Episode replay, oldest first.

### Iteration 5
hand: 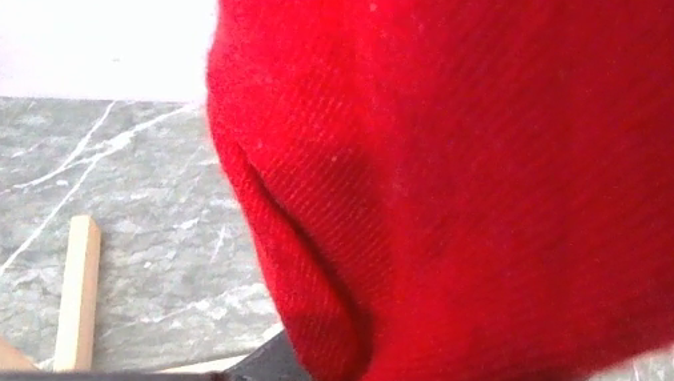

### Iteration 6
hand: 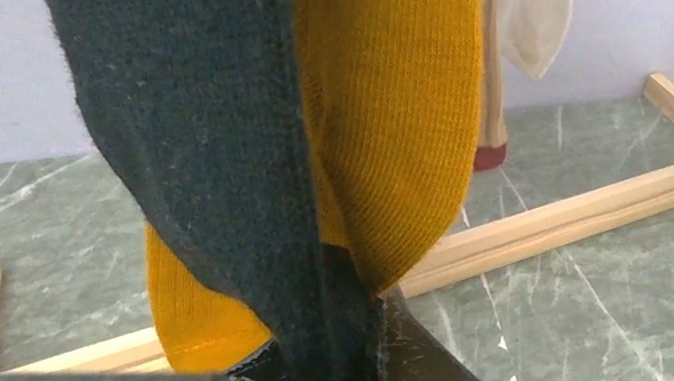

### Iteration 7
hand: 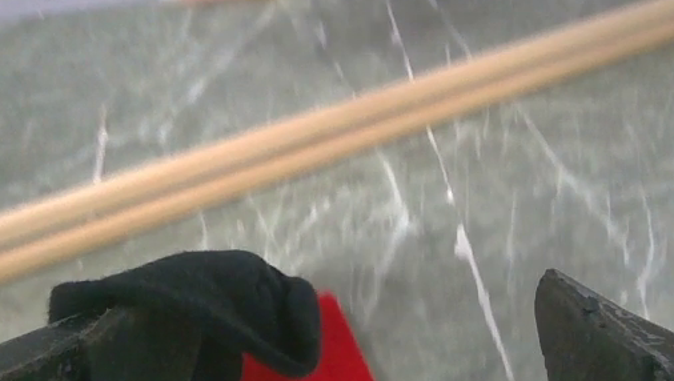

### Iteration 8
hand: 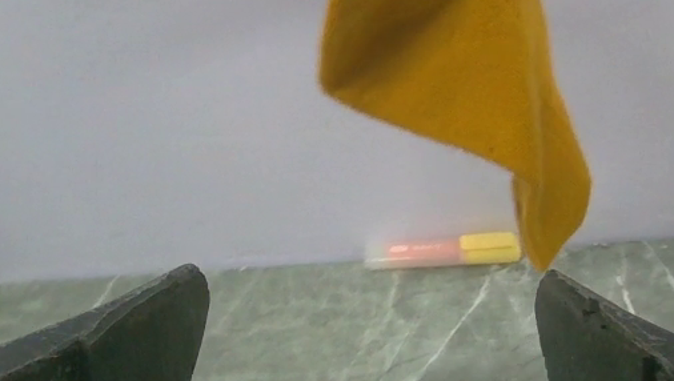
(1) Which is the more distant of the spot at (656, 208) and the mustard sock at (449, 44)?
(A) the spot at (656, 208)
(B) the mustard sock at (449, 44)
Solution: A
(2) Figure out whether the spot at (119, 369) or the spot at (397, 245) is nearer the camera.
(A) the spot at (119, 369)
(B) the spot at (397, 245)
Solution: A
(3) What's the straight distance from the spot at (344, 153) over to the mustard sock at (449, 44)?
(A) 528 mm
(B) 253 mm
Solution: B
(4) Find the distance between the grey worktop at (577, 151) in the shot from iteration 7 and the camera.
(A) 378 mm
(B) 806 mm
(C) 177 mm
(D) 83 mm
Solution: A
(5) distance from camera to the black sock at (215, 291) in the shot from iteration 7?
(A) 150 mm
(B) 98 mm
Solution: A
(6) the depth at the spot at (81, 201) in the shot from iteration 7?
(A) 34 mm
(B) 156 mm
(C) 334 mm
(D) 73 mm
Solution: C
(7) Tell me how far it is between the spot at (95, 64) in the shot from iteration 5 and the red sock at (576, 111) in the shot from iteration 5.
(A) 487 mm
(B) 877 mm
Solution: A
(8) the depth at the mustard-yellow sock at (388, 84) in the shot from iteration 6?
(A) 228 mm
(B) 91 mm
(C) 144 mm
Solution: B
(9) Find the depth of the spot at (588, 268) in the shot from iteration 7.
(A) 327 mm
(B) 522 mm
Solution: A
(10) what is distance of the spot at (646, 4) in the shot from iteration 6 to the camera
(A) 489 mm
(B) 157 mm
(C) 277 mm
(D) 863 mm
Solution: A
